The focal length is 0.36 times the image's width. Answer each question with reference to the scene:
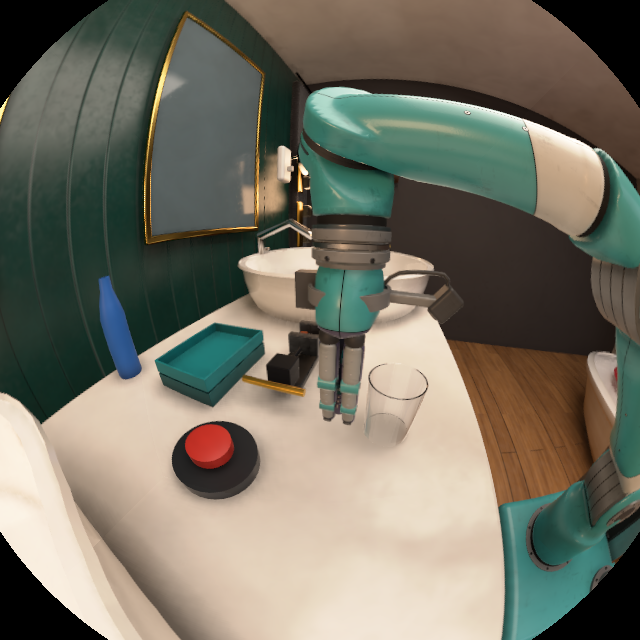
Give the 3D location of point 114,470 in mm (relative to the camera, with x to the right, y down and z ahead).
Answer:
(-268, 196, 168)

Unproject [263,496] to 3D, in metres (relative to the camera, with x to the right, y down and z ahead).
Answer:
(-0.060, 0.189, 0.192)

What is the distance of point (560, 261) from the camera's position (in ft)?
5.188

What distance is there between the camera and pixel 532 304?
6.201 ft

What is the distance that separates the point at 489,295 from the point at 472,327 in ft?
1.368

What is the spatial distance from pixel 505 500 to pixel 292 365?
135.8 centimetres

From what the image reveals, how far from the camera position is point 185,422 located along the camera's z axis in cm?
27.8

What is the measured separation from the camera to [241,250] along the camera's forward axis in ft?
4.832

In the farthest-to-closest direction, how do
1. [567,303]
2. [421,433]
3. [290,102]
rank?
[567,303], [290,102], [421,433]

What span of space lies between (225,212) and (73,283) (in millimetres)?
912

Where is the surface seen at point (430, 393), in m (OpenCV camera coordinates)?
(0.190, 0.126, 0.352)

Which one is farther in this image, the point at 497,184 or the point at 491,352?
the point at 491,352

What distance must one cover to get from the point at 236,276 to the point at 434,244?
6.195 ft

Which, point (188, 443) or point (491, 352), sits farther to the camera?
point (491, 352)

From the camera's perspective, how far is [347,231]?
137 millimetres

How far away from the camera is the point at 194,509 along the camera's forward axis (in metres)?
0.161

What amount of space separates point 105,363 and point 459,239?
2817 mm

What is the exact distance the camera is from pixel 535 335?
78.01 inches

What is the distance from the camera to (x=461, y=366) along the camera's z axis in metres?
1.865

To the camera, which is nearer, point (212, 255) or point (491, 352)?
point (212, 255)

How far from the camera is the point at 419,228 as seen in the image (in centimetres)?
205.7

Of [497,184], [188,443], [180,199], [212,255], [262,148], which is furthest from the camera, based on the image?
[262,148]

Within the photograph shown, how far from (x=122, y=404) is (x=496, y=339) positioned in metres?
3.094
